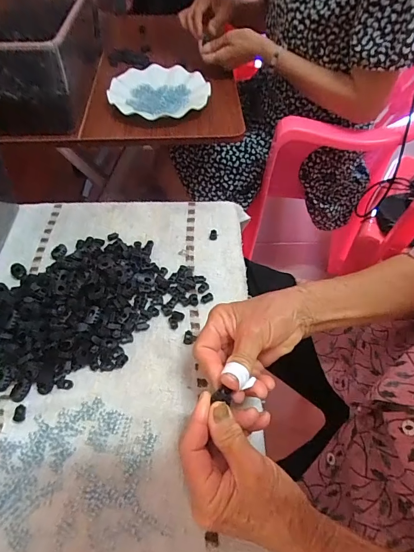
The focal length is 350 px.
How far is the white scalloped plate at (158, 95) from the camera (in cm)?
66.4
